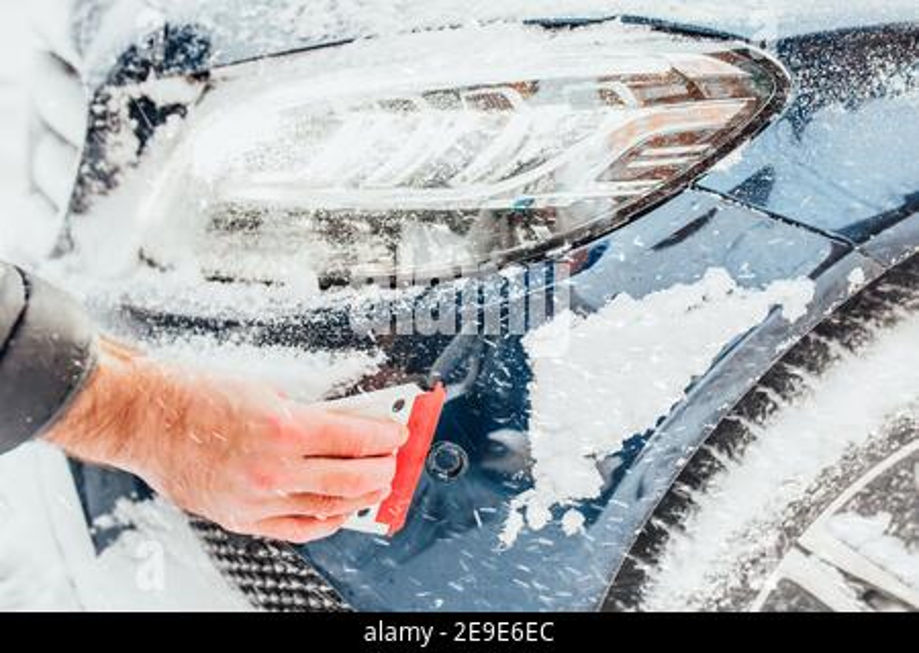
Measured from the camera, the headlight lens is 115.0 centimetres away.
